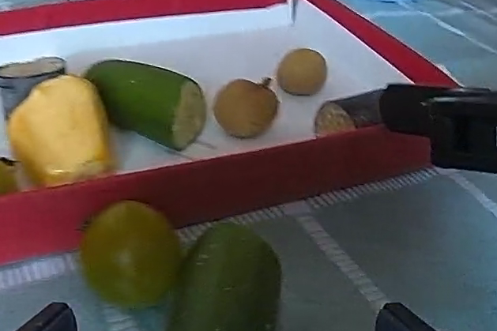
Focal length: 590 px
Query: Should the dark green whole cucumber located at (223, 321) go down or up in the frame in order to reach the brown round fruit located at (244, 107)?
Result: up
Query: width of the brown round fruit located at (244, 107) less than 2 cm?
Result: Nope.
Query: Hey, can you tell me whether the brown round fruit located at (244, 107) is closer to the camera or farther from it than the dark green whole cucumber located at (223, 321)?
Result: farther
